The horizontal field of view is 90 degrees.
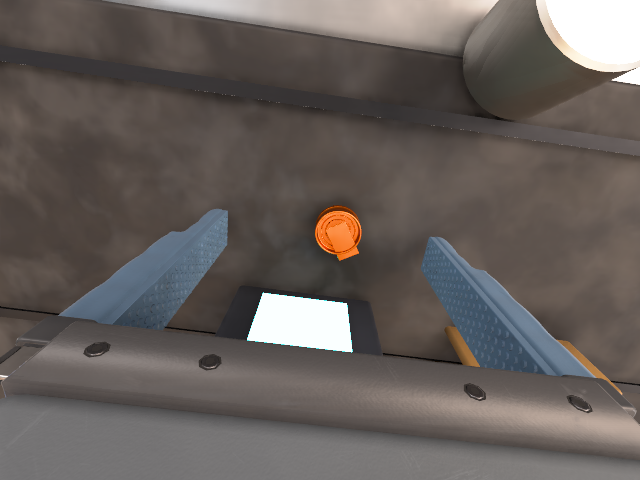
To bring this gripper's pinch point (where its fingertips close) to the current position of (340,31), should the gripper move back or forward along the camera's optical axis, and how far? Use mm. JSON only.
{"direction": "back", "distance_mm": 24}

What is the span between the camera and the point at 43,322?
8.7 cm

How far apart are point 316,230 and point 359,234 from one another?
0.03 meters

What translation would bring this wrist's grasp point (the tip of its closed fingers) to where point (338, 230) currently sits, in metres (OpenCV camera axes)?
(0.007, -0.006, -0.005)

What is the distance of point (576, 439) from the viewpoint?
0.06m

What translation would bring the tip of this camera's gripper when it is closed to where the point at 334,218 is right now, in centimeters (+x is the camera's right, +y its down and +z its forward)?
(0.5, -1.4, -0.6)

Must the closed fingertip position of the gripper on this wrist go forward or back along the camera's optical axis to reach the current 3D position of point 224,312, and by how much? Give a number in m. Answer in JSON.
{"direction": "forward", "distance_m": 0.036}

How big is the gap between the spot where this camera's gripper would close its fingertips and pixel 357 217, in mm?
25

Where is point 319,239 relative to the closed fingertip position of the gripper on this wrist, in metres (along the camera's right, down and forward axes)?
(-0.005, -0.001, 0.000)

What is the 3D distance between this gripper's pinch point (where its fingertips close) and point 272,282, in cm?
5.6

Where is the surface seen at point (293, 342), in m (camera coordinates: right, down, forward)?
(-0.015, 0.059, 0.183)

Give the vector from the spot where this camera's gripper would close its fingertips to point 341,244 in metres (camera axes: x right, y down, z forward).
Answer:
(0.009, 0.003, -0.001)

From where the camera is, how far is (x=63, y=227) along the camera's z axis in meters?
0.22

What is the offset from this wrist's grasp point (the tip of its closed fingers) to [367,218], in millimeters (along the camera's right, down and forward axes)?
(27, -15, 7)

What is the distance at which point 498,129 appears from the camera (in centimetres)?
19.0

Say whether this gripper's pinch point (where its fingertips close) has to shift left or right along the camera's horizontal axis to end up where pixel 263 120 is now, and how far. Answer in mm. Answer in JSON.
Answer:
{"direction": "left", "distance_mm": 39}

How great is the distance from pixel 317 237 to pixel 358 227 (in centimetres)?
2.7

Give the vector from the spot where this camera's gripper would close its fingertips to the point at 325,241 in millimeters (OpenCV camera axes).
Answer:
(-1, 1, 0)

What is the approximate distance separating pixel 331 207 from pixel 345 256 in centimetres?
3.3

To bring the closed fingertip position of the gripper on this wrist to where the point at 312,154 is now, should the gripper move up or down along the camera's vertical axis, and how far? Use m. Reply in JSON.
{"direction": "up", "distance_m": 0.054}
